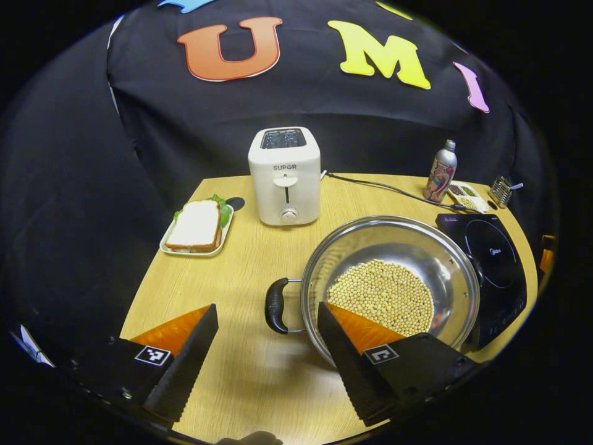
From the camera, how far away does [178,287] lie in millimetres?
269

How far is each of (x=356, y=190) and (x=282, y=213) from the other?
9.21 inches

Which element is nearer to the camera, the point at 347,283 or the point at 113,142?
the point at 347,283

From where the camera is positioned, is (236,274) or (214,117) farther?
(214,117)

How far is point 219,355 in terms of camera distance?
0.19 metres

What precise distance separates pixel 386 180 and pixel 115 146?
0.82 meters

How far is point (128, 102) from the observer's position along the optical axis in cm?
32.4

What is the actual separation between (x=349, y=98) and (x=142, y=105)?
2.024ft

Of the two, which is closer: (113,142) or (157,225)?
(113,142)

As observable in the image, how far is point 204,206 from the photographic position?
0.37 m

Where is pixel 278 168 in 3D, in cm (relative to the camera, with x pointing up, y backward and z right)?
(9.2, -28.6, -2.6)

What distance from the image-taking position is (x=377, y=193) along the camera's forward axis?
18.30 inches

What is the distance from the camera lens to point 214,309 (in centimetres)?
13.1

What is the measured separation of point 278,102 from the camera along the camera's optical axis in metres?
0.45

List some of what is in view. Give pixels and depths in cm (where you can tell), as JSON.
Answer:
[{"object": "white toaster", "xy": [285, 176], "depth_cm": 29.3}, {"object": "black induction cooktop", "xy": [495, 266]}, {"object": "plate", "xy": [201, 253], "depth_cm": 32.0}, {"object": "steel pot", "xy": [432, 247], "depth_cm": 26.3}, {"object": "wooden table", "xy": [248, 371], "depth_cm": 17.7}]

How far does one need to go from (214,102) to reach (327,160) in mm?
388

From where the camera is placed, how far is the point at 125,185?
0.44 metres

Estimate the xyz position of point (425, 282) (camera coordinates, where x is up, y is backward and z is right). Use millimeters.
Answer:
(-109, -266, 219)
